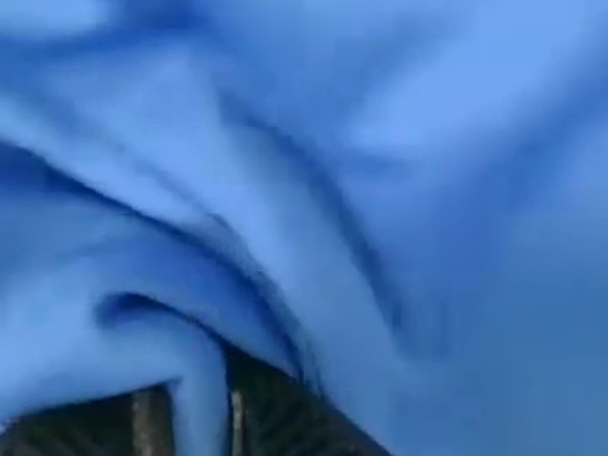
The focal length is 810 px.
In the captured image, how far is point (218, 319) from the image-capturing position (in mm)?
118

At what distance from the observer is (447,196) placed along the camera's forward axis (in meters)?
0.120

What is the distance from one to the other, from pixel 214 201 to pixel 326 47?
27mm

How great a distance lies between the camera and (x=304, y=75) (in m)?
0.112

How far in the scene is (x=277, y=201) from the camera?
11.8cm

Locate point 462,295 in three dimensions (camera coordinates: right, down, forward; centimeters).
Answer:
(2.4, 1.0, 12.8)

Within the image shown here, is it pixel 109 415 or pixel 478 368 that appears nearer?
pixel 109 415

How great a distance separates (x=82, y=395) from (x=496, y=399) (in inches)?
2.61

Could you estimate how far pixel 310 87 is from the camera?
0.113 m

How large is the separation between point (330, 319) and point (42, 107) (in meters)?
0.053

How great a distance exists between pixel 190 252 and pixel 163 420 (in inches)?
0.98

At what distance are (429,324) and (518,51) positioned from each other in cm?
4.4

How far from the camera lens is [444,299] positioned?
0.129 meters

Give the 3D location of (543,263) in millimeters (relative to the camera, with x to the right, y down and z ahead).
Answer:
(35, 5, 124)

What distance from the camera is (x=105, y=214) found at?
119mm

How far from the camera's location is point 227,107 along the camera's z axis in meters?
0.114

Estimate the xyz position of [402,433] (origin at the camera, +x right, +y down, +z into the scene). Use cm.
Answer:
(1.6, 3.4, 13.9)

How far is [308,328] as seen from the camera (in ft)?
0.411
